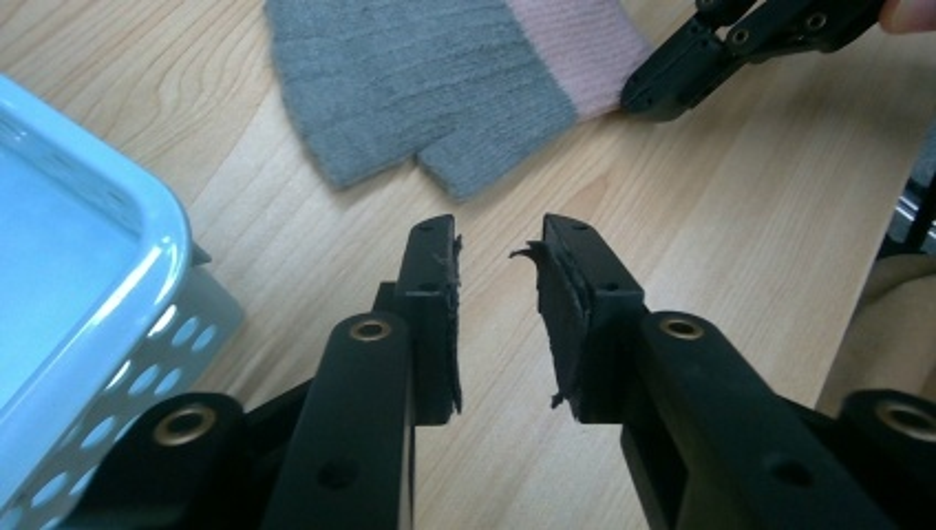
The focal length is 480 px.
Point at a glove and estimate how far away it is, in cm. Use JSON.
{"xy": [449, 82], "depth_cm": 19.9}
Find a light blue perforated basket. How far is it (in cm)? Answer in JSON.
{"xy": [118, 316], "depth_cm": 8.3}
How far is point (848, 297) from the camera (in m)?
0.208
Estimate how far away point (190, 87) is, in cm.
18.9
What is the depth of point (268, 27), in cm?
20.4
